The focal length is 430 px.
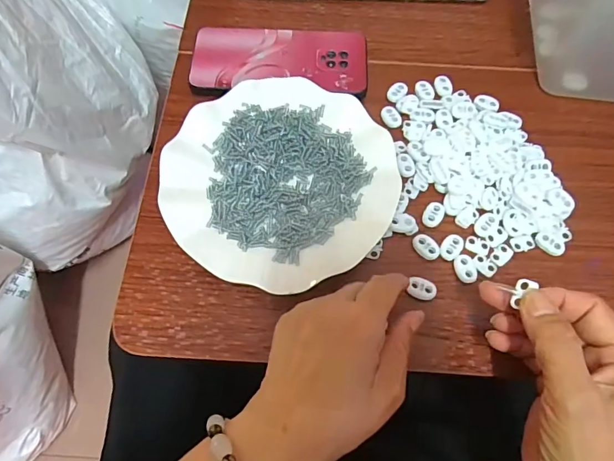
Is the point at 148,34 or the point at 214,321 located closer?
the point at 214,321

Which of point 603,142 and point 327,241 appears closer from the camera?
point 327,241

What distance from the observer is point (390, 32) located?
0.449 meters

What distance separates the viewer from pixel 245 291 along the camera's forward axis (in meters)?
0.327

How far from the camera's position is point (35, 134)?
55.5cm

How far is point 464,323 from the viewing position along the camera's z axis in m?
0.320

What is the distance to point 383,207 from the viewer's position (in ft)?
1.102

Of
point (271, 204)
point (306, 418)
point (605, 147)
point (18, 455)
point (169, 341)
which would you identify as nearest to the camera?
point (306, 418)

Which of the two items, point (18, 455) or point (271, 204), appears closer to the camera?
point (271, 204)

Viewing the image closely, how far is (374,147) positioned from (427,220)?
7.4cm

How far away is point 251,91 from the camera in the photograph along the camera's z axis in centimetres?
37.6

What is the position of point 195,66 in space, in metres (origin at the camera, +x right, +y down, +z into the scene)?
(-0.103, -0.152, 0.398)

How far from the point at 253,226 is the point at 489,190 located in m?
0.196

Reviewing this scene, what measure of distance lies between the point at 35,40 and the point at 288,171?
40.4 centimetres

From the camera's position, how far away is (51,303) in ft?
2.408

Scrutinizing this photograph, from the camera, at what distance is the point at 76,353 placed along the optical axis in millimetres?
780

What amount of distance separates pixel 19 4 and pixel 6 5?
0.069ft

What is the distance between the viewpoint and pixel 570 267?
334mm

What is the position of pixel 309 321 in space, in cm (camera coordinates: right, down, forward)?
(0.1, 5.2, 24.4)

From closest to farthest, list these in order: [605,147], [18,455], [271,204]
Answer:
[271,204]
[605,147]
[18,455]

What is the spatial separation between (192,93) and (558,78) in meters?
0.346

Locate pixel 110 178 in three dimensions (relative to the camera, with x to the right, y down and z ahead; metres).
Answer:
(-0.308, -0.081, 0.675)

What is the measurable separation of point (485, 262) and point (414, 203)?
7.2cm
